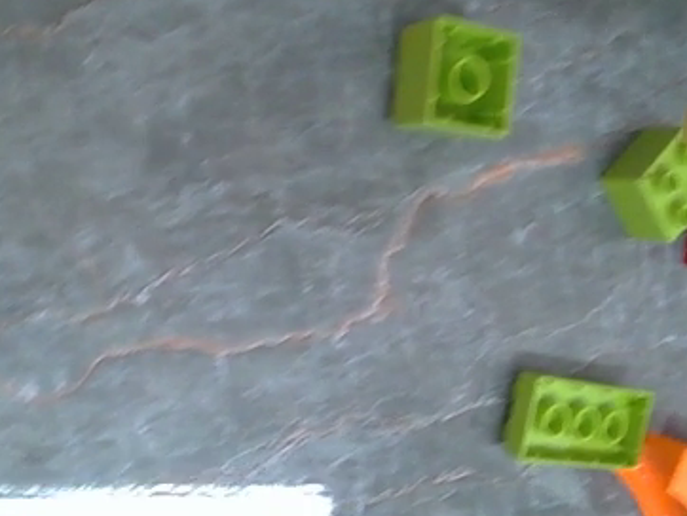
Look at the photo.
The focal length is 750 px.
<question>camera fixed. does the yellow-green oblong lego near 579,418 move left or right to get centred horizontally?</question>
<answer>left</answer>
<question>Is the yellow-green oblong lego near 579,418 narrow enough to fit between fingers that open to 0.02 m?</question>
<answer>no</answer>
